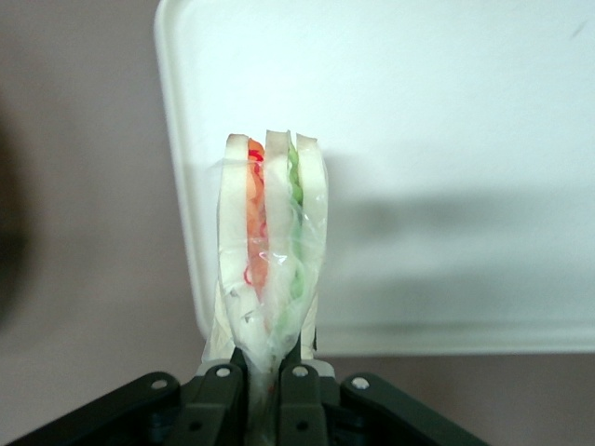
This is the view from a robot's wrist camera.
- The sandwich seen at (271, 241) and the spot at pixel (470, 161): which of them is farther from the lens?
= spot at pixel (470, 161)
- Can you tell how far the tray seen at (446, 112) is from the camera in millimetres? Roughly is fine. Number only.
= 237
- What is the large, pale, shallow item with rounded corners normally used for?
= Holding or carrying things
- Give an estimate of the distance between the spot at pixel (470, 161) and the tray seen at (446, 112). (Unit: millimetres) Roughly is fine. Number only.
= 37
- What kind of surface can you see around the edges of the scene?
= It is a plain greyish-brown surface.
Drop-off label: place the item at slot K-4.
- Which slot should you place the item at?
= The item should go at slot K-4.
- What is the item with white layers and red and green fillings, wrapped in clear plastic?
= It is a wrapped sandwich.
